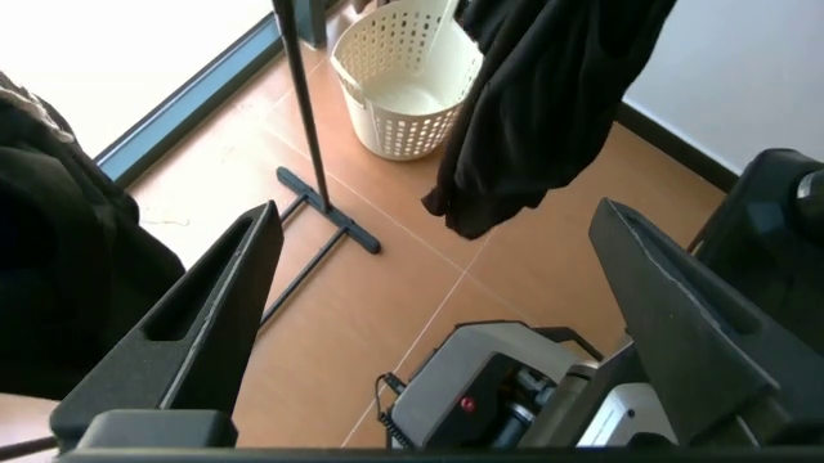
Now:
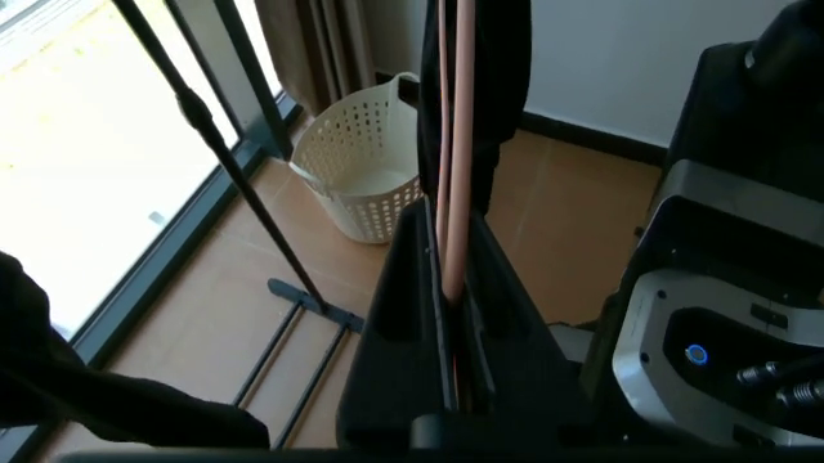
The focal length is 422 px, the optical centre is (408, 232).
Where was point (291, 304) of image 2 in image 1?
[296, 196]
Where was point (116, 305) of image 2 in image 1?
[121, 152]
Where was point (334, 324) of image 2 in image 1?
[333, 226]
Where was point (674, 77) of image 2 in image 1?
[723, 77]
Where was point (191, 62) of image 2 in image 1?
out of view
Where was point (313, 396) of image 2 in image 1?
[301, 285]
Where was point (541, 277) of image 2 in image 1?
[534, 232]
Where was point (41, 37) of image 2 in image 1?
out of view
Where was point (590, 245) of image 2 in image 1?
[587, 214]
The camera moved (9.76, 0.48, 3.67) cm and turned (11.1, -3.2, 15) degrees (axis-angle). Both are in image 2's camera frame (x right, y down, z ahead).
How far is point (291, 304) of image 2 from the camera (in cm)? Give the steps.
In image 1: (296, 196)
Lens distortion: small
Without the rotation = (296, 196) rotated by (-11.1, 3.2, -15) degrees = (325, 304)
Parallax in x = 325 - 291 = 34 px
Pixels from centre = 325 - 408 = -83 px
Depth = (focal length · move right - pixels from centre · move ahead) / parallax = (422 · 9.76 - (-83) · 3.67) / 34 = (4118.72 - (-304.61)) / 34 = 4423.33 / 34 = 130.1 cm
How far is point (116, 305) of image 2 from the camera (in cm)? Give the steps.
In image 1: (121, 152)
Lens distortion: small
Without the rotation = (121, 152) rotated by (-11.1, 3.2, -15) degrees = (154, 306)
Parallax in x = 154 - 116 = 38 px
Pixels from centre = 154 - 408 = -254 px
Depth = (focal length · move right - pixels from centre · move ahead) / parallax = (422 · 9.76 - (-254) · 3.67) / 38 = (4118.72 - (-932.18)) / 38 = 5050.9 / 38 = 132.9 cm
